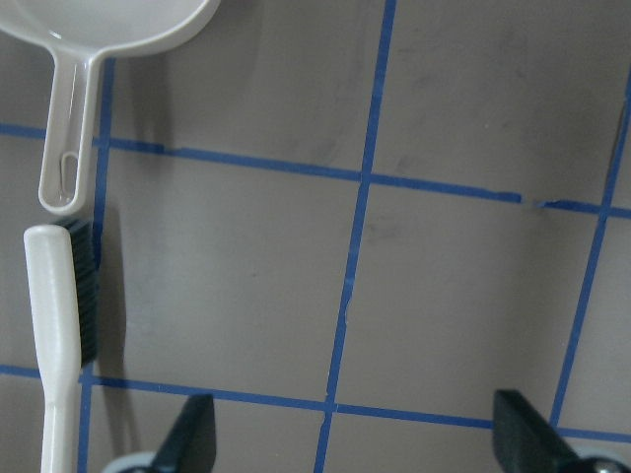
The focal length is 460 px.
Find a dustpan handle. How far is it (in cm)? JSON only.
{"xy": [75, 81], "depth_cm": 37.1}
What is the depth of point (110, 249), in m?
0.434
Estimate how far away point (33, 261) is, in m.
0.379
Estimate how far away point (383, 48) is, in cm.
41.1
